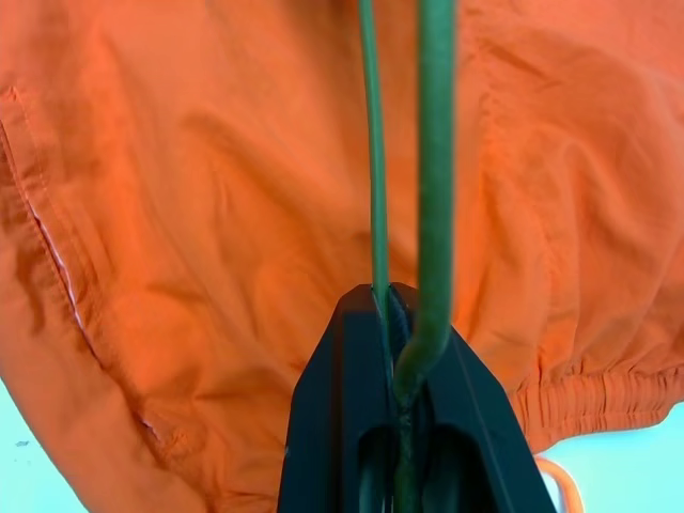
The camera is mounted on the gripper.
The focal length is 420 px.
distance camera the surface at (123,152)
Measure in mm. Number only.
118
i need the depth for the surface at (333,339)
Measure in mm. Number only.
72
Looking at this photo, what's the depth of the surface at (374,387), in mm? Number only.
63
